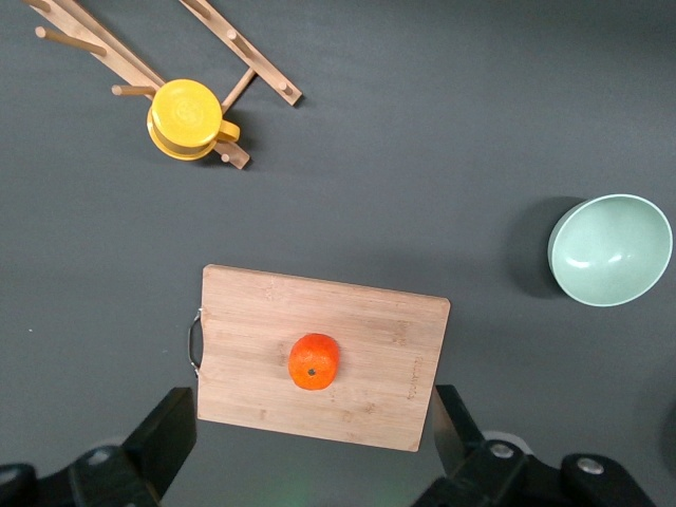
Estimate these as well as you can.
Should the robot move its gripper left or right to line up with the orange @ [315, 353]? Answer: Left
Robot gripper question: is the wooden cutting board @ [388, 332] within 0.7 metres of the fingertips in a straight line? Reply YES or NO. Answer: YES
